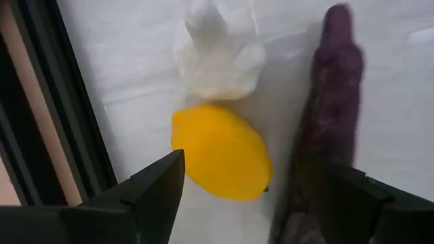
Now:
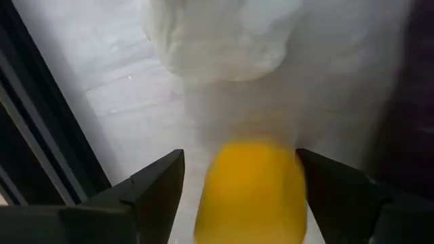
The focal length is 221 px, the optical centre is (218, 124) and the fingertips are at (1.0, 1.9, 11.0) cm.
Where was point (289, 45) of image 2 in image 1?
[259, 81]
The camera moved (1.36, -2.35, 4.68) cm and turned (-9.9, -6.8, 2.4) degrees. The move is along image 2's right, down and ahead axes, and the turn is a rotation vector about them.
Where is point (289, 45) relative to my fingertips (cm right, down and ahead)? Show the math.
In image 1: (259, 81)
Lens distortion: small
With the camera's turn undone = (259, 81) rotated by (9.9, 6.8, -2.4) degrees = (287, 35)
Parallax in y = 35 − 45 = -10 px
Pixels from centre = 35 − 124 = -89 px
Depth = (focal length × move down − pixels from centre × move ahead) / parallax = (221 × (-2.35) − (-89) × 4.68) / (-10) = (-519.35 − (-416.52)) / (-10) = -102.83 / (-10) = 10.3 cm
Right of the camera = (x − centre x) × depth / focal length = (289 − 218) × 10.3 / 221 = 3.3 cm
Down from the camera = (y − centre y) × depth / focal length = (45 − 124) × 10.3 / 221 = -3.7 cm
From the fingertips = (right, down, depth) − fingertips = (3.3, -3.7, 10.3) − (1.0, 1.9, 11.0) = (2.3, -5.6, -0.7) cm
Between the fingers? no
